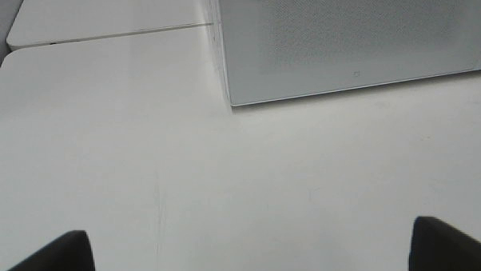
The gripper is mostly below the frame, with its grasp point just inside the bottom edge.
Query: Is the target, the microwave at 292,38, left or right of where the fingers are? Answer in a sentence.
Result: In this image, the microwave at 292,38 sits on the gripper's right.
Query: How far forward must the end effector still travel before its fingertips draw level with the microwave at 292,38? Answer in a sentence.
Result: The forward distance from the fingertips along the gripper's axis to the microwave at 292,38 is 14.8 inches.
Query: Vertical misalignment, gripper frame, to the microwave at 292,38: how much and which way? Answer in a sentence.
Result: The gripper's vertical error to the microwave at 292,38, expressed in its own frame, is 1.4 inches up.
